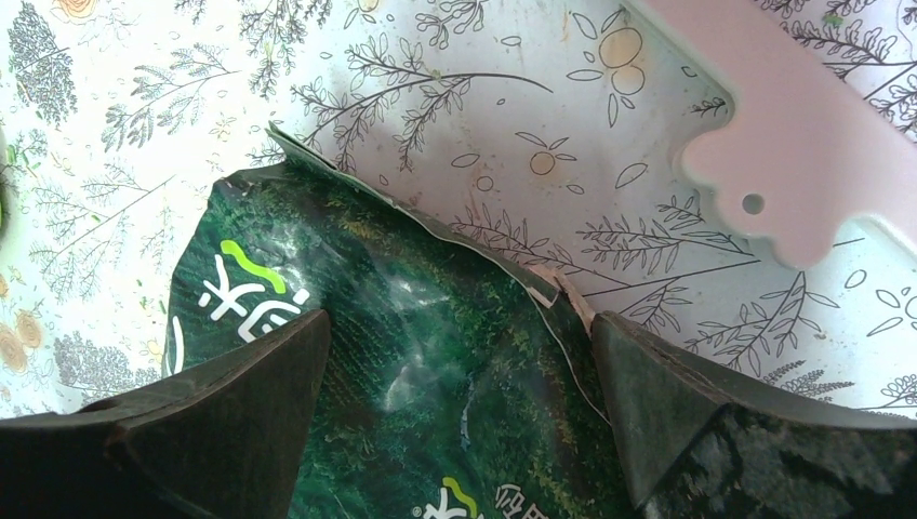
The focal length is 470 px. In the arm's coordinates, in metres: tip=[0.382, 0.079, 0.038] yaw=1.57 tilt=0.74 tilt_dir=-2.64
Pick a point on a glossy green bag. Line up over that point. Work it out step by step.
Glossy green bag: at (460, 431)
Going straight down, the gripper lands at: (460, 322)
Error right in the image ≈ 0.007 m
Error up in the image ≈ -0.027 m
Image right, in the arm's axes = (cos(yaw), sin(yaw)) = (cos(1.57), sin(1.57)) = (0.001, 1.000)
Image up, in the arm's axes = (-sin(yaw), cos(yaw)) = (-1.000, 0.001)
Move = error right · image right + error up · image up = 0.007 · (0.001, 1.000) + (-0.027) · (-1.000, 0.001) = (0.027, 0.007) m
Target = tip + move = (0.382, 0.079) + (0.027, 0.007) = (0.409, 0.086) m
Distance to move = √(0.027² + 0.007²) = 0.028 m
Lined up to begin with (within 0.02 m)? 0.028 ≥ 0.02, so no
